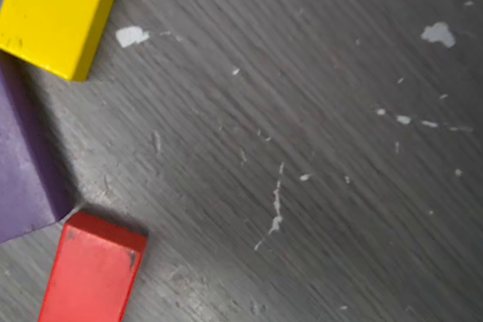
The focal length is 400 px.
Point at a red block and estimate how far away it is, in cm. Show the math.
Position in the image: (100, 250)
Opposite edges: (45, 296), (121, 320)
Size in pixels = sqrt((121 - 45)**2 + (320 - 296)**2) = 80 px
True size ~ 2.8 cm
Depth = focal length * true size / size in pixels = 400 * 2.8 / 80 = 14.0 cm
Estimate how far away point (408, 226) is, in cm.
14.4
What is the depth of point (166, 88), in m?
0.145
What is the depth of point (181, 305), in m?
0.157
